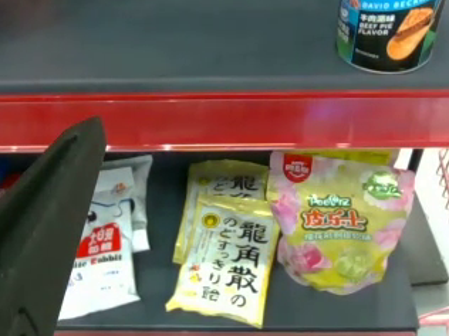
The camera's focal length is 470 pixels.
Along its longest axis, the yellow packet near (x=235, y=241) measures 7in.
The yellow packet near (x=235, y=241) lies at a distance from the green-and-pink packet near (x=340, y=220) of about 7in.
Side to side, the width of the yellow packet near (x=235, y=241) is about 5in.
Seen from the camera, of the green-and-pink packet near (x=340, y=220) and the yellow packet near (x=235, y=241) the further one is the yellow packet.
